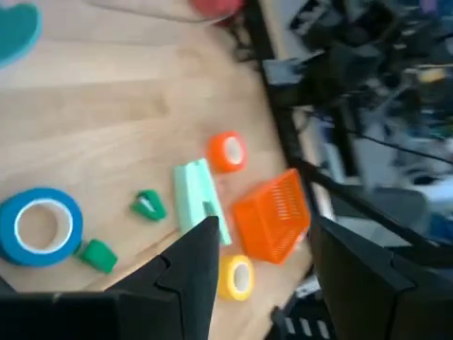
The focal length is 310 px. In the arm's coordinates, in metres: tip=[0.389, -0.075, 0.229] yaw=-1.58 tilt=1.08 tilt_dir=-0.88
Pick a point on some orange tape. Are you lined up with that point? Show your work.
Orange tape: at (227, 151)
Going straight down, the gripper lands at: (18, 239)
Gap right in the image ≈ 0.246 m
Gap up in the image ≈ 0.136 m
Image right, in the arm's axes = (cos(yaw), sin(yaw)) = (cos(-1.58), sin(-1.58)) = (-0.009, -1.000)
Image up, in the arm's axes = (-sin(yaw), cos(yaw)) = (1.000, -0.009)
Move = gap right * image right + gap up * image up = 0.246 * (-0.009, -1.000) + 0.136 * (1.000, -0.009) = (0.134, -0.247) m
Goal = tip + move = (0.389, -0.075) + (0.134, -0.247) = (0.523, -0.322) m
Distance to move = sqrt(0.134^2 + (-0.247)^2) = 0.281 m
Lined up (within 0.02 m)? 0.281 >= 0.02, so no
